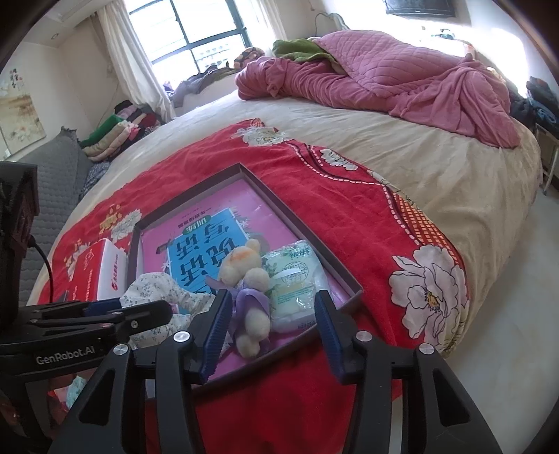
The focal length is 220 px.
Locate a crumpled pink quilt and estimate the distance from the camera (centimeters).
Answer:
(384, 70), 41.7 centimeters

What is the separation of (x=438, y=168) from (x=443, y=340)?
25.6 cm

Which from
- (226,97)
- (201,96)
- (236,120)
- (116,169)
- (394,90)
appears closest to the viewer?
(394,90)

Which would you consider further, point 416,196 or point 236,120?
point 236,120

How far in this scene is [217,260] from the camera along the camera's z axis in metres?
0.254

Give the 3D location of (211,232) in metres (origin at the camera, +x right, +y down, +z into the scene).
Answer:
(-0.088, -0.009, 0.293)

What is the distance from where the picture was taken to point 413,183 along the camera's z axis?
0.824 ft

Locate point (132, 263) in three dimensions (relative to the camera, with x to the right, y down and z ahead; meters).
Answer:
(-0.211, 0.036, 0.268)

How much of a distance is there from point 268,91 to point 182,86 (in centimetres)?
212.1

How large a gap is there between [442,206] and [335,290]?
7.04 inches

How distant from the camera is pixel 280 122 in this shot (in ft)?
1.854

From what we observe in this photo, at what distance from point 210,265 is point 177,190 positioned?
264 mm

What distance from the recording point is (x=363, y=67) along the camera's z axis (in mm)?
494

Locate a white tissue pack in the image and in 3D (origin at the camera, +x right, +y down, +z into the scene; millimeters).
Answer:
(297, 279), at (19, 34, 178)

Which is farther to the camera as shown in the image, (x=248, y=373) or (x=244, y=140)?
(x=244, y=140)

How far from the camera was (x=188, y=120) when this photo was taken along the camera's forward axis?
3.745 feet

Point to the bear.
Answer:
(245, 276)

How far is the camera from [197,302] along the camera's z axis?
183mm

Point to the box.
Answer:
(307, 241)

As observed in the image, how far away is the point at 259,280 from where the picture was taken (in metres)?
0.158

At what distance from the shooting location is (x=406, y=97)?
1.301ft
